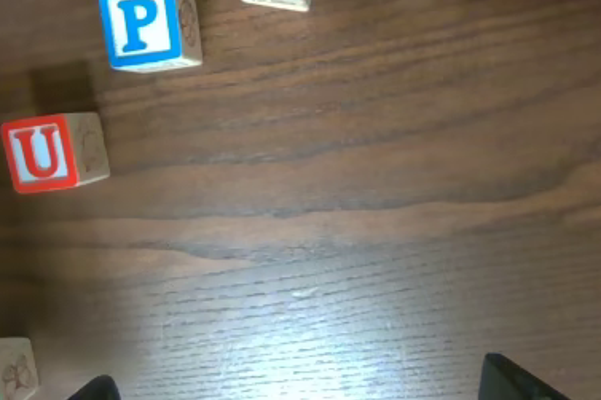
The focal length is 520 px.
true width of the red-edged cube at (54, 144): 40 mm.
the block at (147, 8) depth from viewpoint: 196 mm.
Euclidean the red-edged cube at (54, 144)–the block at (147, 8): 67 mm.
